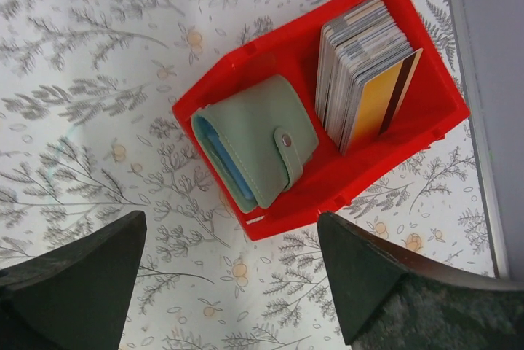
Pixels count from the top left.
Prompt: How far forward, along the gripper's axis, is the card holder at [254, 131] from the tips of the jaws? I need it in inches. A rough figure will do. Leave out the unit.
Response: 3

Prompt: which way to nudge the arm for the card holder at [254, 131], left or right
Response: right

